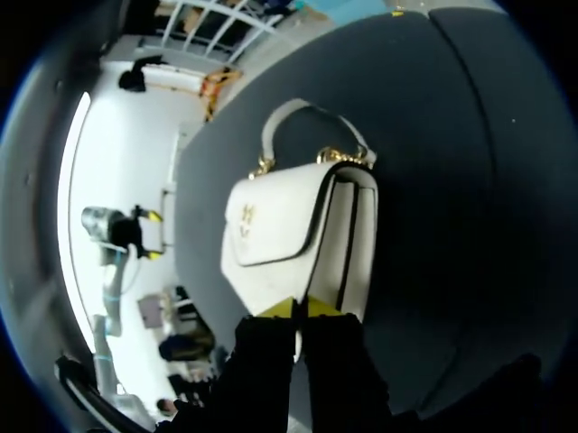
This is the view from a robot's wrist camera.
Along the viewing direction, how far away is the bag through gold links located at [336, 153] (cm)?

The depth is 18 cm.

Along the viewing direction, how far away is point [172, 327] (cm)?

The depth is 210 cm.

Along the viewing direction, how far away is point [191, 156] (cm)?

The depth is 68 cm.

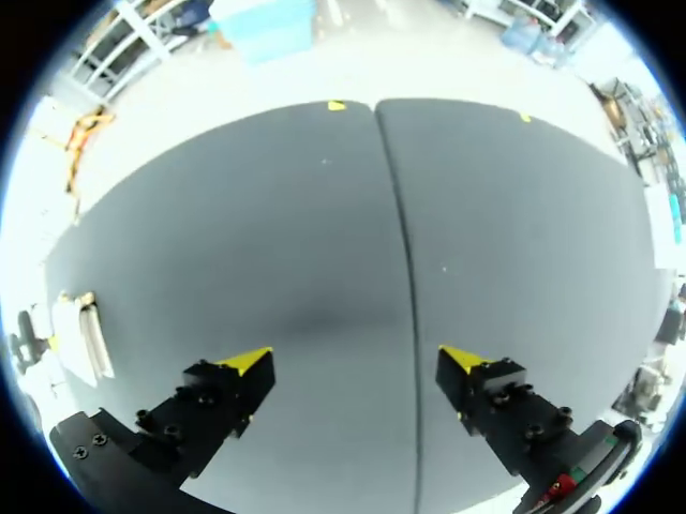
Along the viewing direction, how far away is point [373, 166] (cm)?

The depth is 20 cm.

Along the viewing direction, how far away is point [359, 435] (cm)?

The depth is 19 cm.

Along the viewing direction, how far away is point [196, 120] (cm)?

The depth is 20 cm.

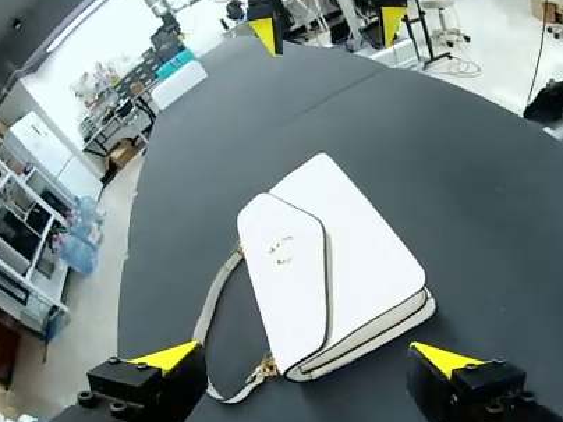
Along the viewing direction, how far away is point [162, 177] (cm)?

The depth is 74 cm.

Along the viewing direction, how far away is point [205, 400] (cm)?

The depth is 26 cm.

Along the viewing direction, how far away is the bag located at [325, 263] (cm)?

The depth is 23 cm.

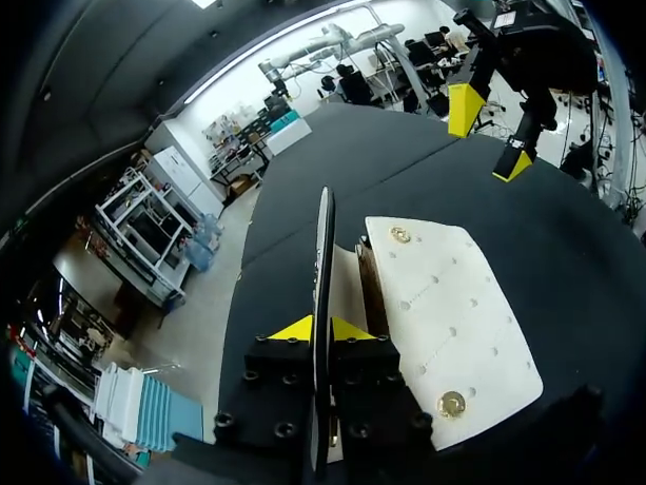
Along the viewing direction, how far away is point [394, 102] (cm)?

The depth is 390 cm.

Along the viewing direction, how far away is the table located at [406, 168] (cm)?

The depth is 46 cm.

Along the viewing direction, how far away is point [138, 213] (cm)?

The depth is 267 cm.

